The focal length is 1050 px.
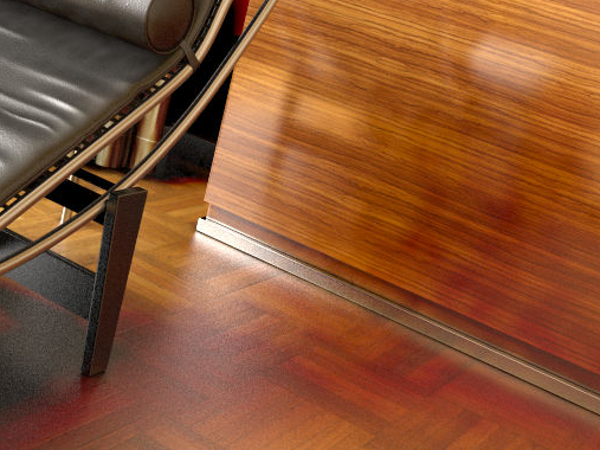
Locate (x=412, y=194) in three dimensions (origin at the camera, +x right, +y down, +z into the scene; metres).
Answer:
(0.25, -0.07, 2.34)

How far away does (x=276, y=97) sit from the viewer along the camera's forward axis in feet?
8.19

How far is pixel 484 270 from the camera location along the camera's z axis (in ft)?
7.48

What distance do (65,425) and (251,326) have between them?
0.59 m

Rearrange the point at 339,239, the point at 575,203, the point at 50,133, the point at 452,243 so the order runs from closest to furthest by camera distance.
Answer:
the point at 50,133, the point at 575,203, the point at 452,243, the point at 339,239

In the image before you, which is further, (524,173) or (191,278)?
(191,278)

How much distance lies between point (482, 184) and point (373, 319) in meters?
0.41

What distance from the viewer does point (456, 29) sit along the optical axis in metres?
2.23

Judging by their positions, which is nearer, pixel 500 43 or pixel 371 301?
pixel 500 43

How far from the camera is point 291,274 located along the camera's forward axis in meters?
2.56

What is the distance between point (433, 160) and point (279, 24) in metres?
0.50

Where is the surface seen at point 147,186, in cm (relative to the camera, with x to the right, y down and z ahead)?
(-42, -11, 293)

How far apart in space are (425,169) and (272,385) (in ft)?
2.03

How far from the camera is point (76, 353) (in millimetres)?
1944

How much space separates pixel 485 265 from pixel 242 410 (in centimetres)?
68

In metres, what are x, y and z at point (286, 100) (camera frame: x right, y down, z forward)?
(-0.03, -0.30, 2.48)

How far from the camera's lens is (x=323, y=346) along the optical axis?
7.26 ft

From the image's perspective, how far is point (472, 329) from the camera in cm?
235

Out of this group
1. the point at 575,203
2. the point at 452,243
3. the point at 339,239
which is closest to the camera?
the point at 575,203

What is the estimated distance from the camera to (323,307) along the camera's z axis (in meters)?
2.41

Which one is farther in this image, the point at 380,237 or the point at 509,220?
the point at 380,237

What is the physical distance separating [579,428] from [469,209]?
504 mm

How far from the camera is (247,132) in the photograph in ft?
8.37
